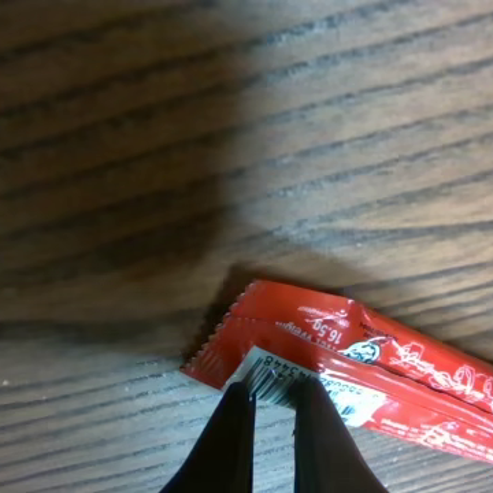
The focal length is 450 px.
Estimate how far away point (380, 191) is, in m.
0.09
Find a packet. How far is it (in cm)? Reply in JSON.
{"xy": [414, 390], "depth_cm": 9.6}
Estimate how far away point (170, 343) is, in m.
0.09
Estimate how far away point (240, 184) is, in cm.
8.1
